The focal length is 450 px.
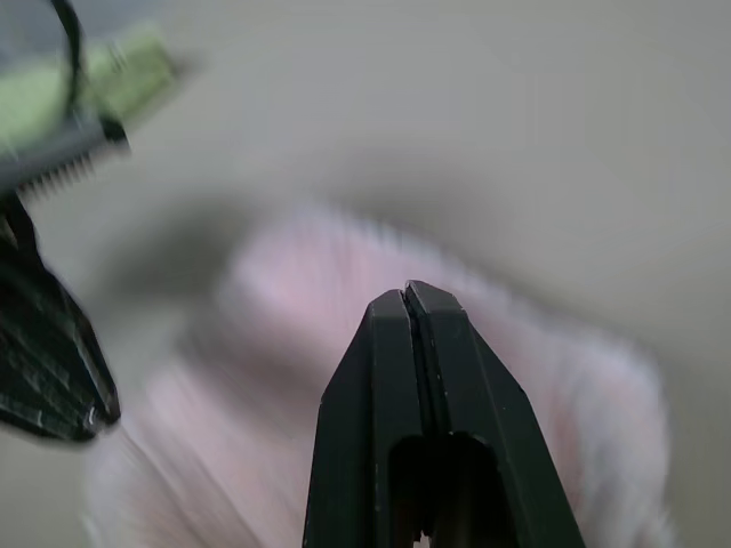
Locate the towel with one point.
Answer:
(537, 377)

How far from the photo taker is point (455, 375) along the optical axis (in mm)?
64

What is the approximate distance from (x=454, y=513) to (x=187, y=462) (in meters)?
0.12

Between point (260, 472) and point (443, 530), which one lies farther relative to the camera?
point (260, 472)

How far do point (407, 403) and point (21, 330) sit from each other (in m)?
0.09

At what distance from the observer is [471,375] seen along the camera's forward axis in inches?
2.54

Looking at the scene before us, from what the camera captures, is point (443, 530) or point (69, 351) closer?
point (443, 530)

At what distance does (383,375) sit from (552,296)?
106 mm

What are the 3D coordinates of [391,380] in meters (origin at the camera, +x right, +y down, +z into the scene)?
(0.004, 0.015, 0.065)

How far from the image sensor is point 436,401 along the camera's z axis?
62 millimetres

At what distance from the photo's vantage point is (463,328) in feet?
0.24

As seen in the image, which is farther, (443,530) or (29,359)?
(29,359)

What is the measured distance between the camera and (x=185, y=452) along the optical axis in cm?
15.4

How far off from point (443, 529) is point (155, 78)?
46.4 centimetres

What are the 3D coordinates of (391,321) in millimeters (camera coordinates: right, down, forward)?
(5, 8, 76)

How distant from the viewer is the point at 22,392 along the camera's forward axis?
3.54 inches

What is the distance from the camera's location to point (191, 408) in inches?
6.49

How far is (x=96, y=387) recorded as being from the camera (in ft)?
0.29
